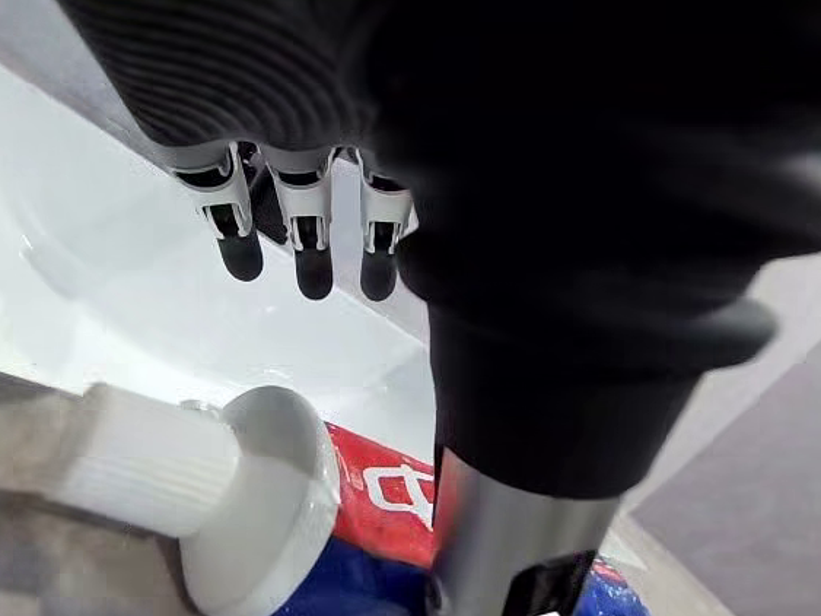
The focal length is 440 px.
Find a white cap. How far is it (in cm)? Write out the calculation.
Position in the image: (145, 463)
Opposite edges: (127, 521), (164, 403)
Size in the image = √((164 - 127)² + (521 - 403)²) = 124 px
True size ≈ 2.4 cm
Distance = focal length · true size / size in the image = 440 · 2.4 / 124 = 8.5 cm
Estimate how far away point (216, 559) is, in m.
0.088
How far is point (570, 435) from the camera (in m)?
0.066
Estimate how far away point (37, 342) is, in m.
0.266
